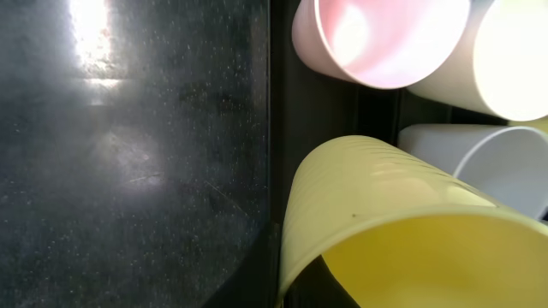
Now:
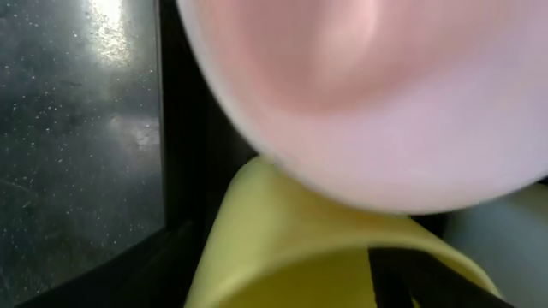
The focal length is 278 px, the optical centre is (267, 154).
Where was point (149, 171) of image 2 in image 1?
[220, 131]
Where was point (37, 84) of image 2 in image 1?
[163, 78]
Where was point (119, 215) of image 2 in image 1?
[201, 160]
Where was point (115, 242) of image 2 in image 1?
[196, 179]
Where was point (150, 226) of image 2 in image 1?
[219, 168]
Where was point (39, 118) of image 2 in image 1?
[161, 98]
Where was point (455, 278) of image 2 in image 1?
on the gripper
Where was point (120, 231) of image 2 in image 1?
[200, 171]
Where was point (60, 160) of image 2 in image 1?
[170, 124]
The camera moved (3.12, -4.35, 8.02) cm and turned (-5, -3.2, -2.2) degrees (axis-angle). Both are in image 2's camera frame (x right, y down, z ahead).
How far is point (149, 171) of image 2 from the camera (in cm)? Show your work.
In image 1: (220, 131)
Lens distortion: small
Without the rotation = (220, 131) rotated by (5, 3.2, 2.2) degrees = (237, 105)
Shift in x = 237 - 149 = 88 px
Pixels from centre = 237 - 267 = -30 px
Depth = (focal length · move right - pixels from centre · move ahead) / shift = (278 · 3.12 - (-30) · 8.02) / 88 = (867.36 - (-240.6)) / 88 = 1107.96 / 88 = 12.6 cm
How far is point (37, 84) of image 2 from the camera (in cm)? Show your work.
In image 1: (163, 78)
Lens distortion: small
Without the rotation = (163, 78) rotated by (5, 3.2, 2.2) degrees = (181, 49)
Shift in x = 181 - 37 = 144 px
Pixels from centre = 181 - 267 = -86 px
Depth = (focal length · move right - pixels from centre · move ahead) / shift = (278 · 3.12 - (-86) · 8.02) / 144 = (867.36 - (-689.72)) / 144 = 1557.08 / 144 = 10.8 cm
